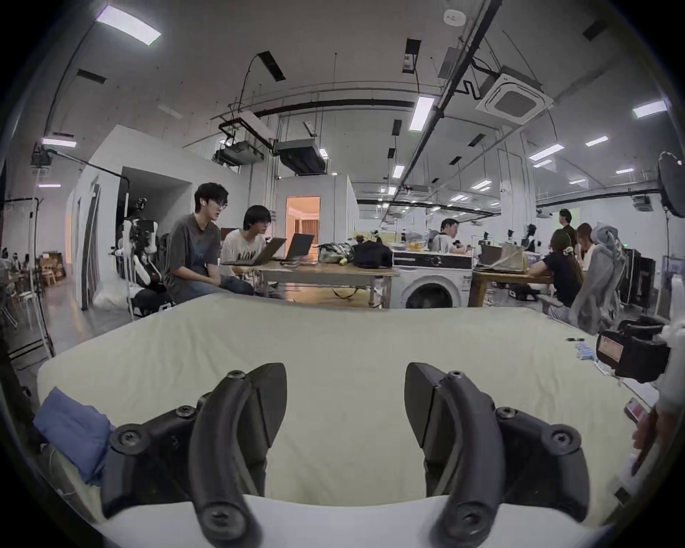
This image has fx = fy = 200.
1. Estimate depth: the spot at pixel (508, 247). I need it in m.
1.25 metres
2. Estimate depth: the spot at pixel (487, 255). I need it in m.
1.49 metres
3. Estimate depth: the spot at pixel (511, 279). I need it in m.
1.16 metres
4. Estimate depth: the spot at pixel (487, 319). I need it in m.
0.79 metres
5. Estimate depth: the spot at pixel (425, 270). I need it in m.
1.26 metres
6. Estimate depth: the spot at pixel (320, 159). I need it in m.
5.25 metres
